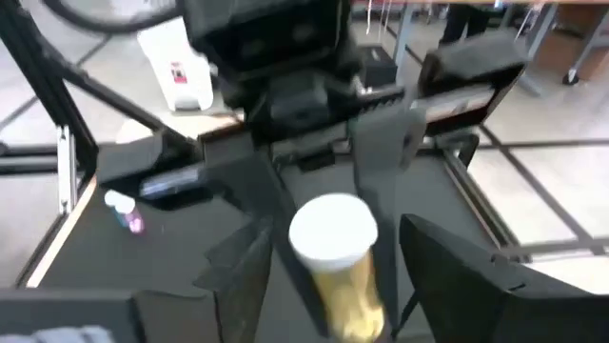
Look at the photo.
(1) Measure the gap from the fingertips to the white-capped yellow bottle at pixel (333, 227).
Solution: 0.9 centimetres
